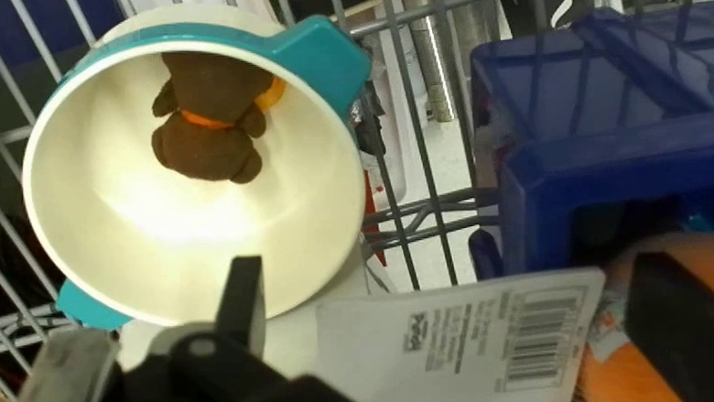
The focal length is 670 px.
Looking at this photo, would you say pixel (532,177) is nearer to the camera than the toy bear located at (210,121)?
Yes
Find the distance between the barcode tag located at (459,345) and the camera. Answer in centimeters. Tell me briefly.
17.8 centimeters or so.
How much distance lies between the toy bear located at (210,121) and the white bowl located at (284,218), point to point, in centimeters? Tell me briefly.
Estimated: 5.5 centimeters.
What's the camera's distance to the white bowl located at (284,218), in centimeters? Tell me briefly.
Close to 28.8 centimeters.
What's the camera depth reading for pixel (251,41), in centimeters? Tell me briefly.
Approximately 22.2 centimeters.
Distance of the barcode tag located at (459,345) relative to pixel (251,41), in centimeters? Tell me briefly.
11.9 centimeters or so.
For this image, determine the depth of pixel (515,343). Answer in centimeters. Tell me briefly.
Maybe 18.3 centimeters.
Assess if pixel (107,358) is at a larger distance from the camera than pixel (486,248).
No
